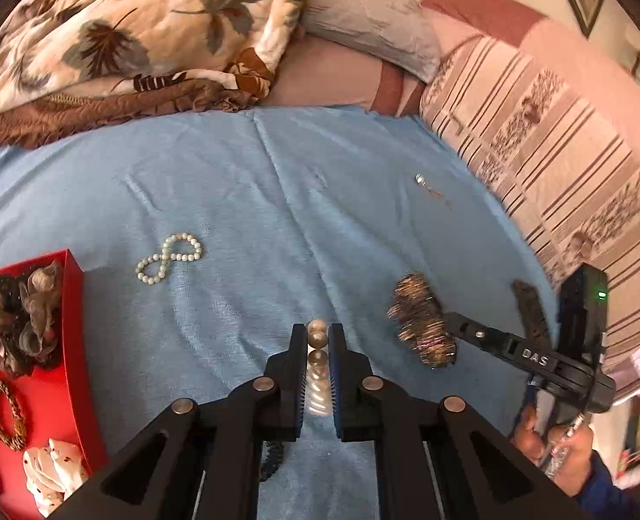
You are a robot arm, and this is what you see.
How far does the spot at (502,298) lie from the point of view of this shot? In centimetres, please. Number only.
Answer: 32.0
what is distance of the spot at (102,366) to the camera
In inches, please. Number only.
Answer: 5.5
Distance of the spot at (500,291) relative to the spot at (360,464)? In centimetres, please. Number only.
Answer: 31.4
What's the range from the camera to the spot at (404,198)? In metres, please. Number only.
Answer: 0.367
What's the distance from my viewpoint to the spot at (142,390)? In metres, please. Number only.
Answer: 0.143
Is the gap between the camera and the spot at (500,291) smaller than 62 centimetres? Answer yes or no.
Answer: Yes
